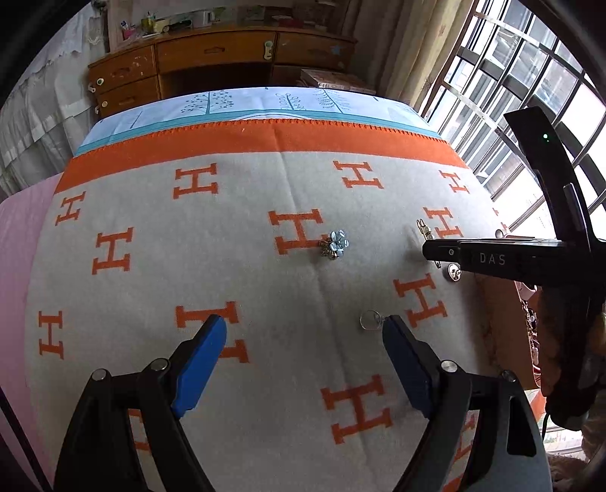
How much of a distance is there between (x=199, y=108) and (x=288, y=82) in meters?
0.760

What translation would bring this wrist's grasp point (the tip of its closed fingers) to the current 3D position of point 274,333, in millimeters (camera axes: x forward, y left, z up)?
(23, 18, -18)

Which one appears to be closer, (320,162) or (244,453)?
(244,453)

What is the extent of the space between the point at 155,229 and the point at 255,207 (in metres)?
0.093

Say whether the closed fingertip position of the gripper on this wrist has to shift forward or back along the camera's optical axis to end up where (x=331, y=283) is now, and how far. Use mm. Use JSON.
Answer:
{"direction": "forward", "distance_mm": 47}

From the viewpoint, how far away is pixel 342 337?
0.520ft

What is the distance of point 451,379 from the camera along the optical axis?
0.062 m

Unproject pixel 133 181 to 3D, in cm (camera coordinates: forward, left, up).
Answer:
(19.5, 18.2, 8.1)

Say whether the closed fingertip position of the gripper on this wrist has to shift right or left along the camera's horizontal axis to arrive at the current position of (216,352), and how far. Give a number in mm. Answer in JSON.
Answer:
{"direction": "left", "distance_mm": 40}

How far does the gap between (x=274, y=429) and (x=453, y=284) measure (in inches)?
8.07

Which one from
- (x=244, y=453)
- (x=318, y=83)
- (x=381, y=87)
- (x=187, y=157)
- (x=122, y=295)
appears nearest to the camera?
(x=244, y=453)

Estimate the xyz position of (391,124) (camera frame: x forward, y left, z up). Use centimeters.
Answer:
(33.3, -15.4, 22.7)

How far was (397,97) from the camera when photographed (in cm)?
57.4

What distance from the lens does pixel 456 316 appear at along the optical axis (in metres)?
0.180

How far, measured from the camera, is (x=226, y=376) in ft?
0.439

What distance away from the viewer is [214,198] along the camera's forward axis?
198 mm

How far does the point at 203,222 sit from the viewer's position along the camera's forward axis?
0.607 ft

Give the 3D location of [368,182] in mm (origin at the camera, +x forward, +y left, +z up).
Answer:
(241, -73, 82)

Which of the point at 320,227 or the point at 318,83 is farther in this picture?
the point at 318,83

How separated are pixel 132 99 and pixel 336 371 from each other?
3.930ft

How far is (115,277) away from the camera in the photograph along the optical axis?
0.485 ft

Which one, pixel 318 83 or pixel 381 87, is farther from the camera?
pixel 381 87

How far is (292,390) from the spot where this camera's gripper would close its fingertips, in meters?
0.054

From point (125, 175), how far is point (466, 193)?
0.456 metres

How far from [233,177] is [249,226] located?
0.063 metres

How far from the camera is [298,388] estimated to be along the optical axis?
0.452ft

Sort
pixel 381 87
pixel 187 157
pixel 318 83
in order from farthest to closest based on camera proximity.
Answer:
pixel 381 87
pixel 318 83
pixel 187 157
